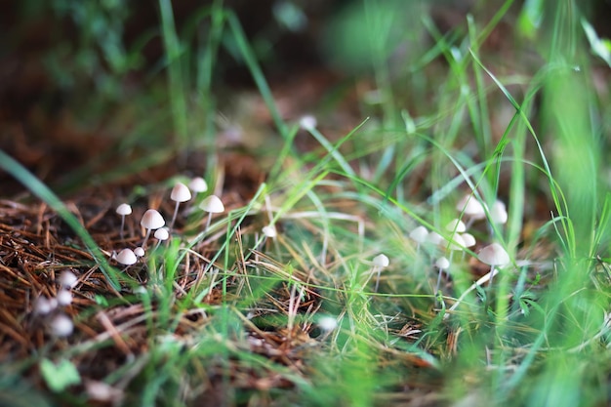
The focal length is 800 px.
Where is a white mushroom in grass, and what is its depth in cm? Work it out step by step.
Location: (179, 198)
Endpoints: (170, 228), (183, 183)
Size in pixels = √((183 - 170)² + (228 - 183)²) = 47 px
True size ≈ 2.6 cm
Distance from the camera = focal length · true size / size in pixels = 800 · 2.6 / 47 = 44.3 cm
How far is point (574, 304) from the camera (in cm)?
41.1
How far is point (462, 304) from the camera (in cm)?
43.3
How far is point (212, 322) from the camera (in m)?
0.394
